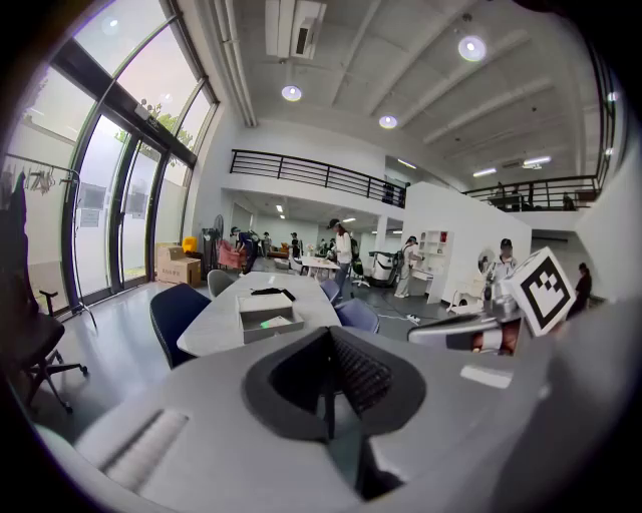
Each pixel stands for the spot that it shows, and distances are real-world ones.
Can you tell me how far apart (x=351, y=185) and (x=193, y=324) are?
4755 mm

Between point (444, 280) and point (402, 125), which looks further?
point (402, 125)

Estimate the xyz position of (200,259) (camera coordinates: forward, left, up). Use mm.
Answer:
(2687, 2623, -70)

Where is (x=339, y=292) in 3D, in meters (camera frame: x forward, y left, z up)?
(0.992, -0.105, -0.244)

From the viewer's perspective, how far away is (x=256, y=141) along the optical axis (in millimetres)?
3711

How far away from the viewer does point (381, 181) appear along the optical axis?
441.5 cm

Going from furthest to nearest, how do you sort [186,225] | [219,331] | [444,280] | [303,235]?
[303,235], [444,280], [186,225], [219,331]

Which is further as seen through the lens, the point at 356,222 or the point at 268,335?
the point at 356,222

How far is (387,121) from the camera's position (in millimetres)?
3322

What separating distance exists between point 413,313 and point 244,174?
213.86 inches

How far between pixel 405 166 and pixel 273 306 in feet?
19.869

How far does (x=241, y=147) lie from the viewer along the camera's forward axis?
3.651 meters

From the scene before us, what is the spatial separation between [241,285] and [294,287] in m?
0.391

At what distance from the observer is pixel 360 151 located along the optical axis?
13.679 feet

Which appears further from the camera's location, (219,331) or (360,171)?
(360,171)

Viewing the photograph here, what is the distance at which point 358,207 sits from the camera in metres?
4.400

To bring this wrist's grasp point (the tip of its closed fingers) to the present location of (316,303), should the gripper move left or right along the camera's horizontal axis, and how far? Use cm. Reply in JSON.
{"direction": "left", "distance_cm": 5.3}

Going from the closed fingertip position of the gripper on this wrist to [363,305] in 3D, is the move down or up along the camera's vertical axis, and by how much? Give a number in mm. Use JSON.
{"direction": "down", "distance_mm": 206}

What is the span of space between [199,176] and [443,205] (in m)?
6.011

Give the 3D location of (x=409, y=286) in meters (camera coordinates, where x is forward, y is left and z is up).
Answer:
(3.576, -2.221, -0.789)

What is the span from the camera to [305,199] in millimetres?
4180

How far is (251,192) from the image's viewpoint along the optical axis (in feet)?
13.372

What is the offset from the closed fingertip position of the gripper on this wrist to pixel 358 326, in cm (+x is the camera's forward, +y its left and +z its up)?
(57.9, -16.1, -29.1)

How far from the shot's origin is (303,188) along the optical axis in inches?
161.59

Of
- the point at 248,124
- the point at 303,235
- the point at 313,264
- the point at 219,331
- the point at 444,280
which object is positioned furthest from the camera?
the point at 303,235

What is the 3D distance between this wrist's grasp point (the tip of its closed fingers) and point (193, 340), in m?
0.572

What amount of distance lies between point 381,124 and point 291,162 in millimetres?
2951
